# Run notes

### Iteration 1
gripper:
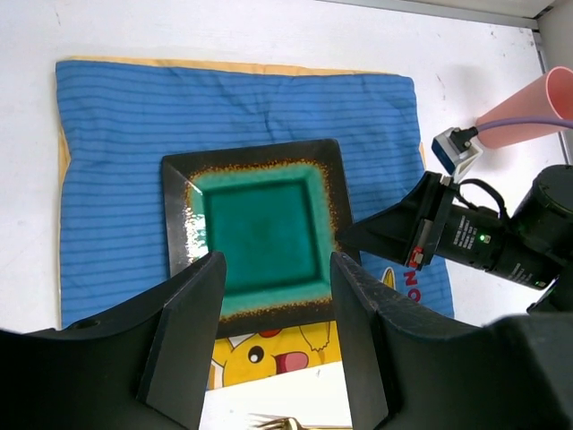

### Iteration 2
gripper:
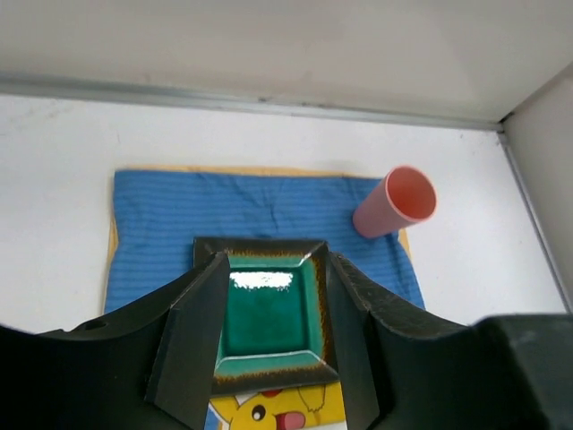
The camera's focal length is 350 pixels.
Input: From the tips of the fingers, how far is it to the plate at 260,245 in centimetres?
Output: Roughly 37 cm.
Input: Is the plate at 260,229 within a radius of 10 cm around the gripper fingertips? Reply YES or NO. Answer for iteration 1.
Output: NO.
